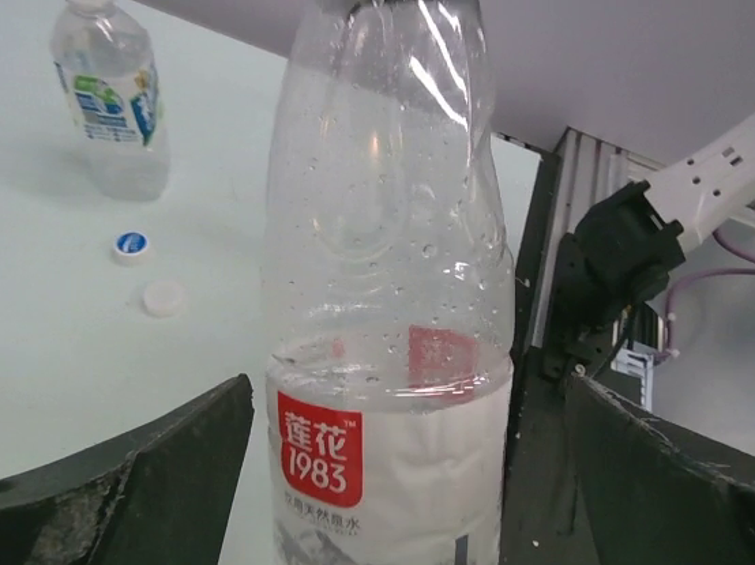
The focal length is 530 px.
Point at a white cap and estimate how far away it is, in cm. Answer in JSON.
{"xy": [162, 298], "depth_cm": 46.7}
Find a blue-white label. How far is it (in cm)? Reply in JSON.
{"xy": [109, 91], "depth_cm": 42.2}
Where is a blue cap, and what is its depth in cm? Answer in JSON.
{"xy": [131, 245], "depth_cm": 47.7}
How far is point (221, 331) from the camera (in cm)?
46.6
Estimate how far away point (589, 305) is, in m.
0.522
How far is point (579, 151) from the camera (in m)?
0.719
